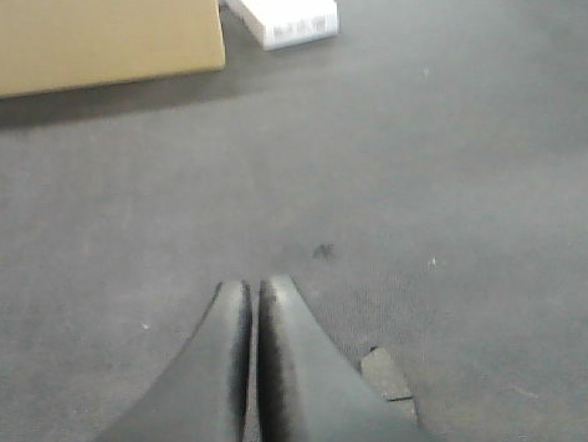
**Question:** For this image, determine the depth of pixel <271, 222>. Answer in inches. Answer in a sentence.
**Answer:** From the lens, pixel <271, 222> is about 26.3 inches away.

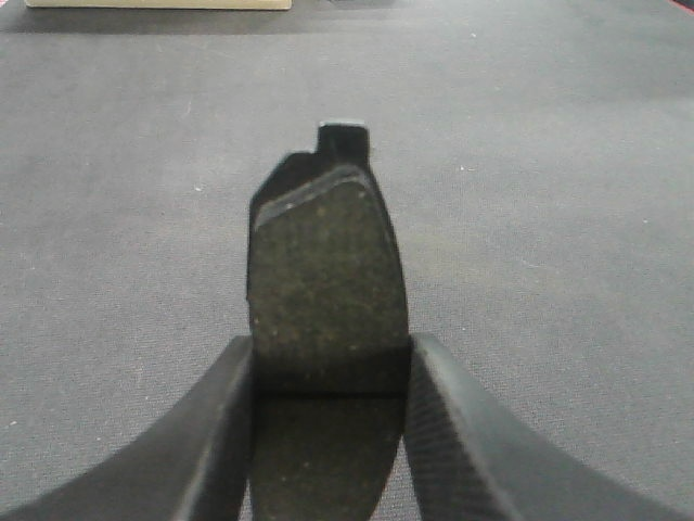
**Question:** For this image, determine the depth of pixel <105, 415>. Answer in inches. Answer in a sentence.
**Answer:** From the lens, pixel <105, 415> is about 13.5 inches away.

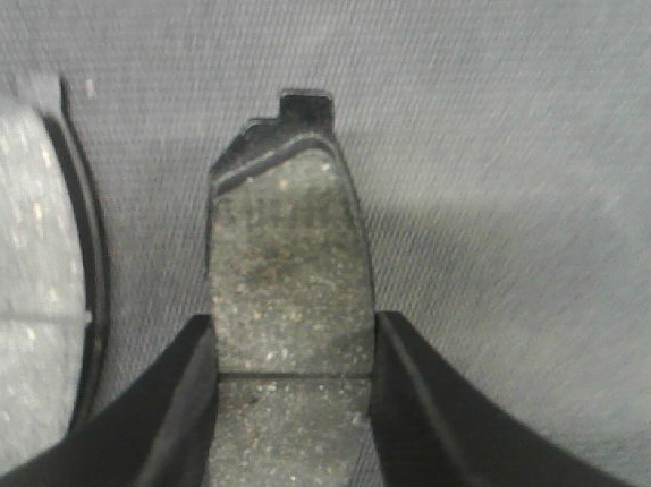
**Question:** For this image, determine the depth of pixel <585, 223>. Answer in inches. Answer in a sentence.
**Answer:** From the lens, pixel <585, 223> is about 6.4 inches away.

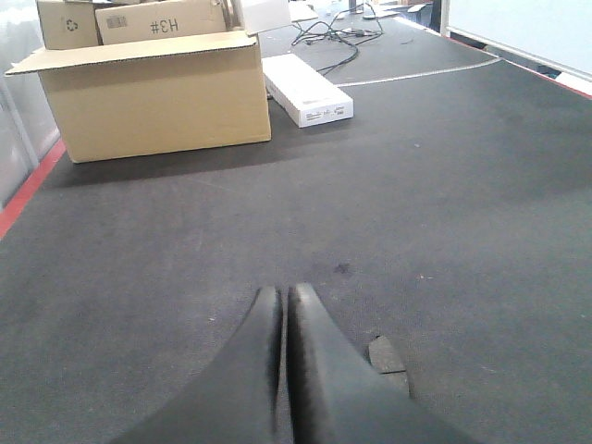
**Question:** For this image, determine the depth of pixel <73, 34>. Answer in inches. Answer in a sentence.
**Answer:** From the lens, pixel <73, 34> is about 37.1 inches away.

